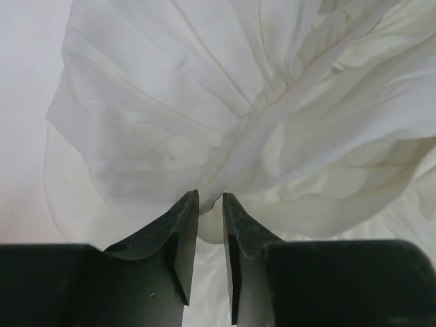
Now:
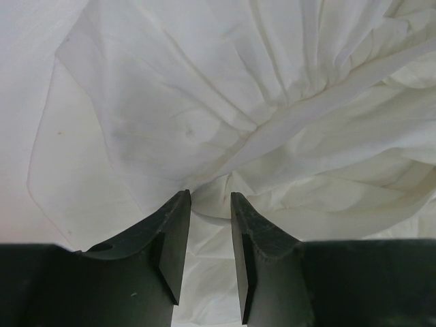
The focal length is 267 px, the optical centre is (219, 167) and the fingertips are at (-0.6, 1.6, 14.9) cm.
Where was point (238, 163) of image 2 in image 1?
[227, 177]
